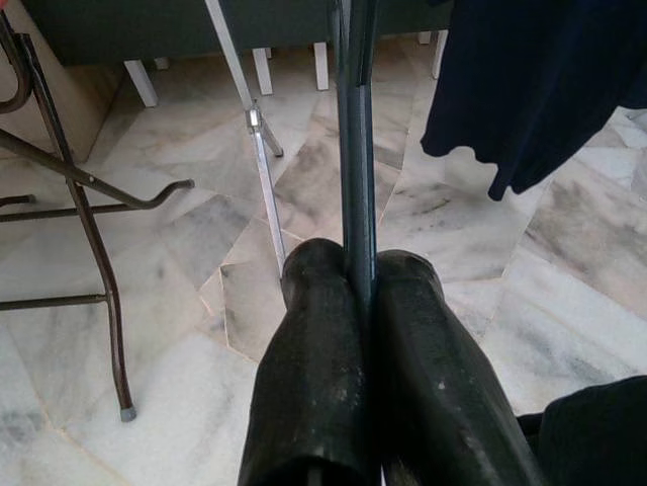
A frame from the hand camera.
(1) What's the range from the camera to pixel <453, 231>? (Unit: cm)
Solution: ~97.0 cm
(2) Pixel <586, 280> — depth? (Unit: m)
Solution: ~0.878 m
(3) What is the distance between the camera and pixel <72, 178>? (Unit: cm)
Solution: ~65.2 cm
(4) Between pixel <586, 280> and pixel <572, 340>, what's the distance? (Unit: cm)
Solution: ~15.5 cm
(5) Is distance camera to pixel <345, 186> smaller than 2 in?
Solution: no
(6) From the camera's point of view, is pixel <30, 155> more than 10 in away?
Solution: yes
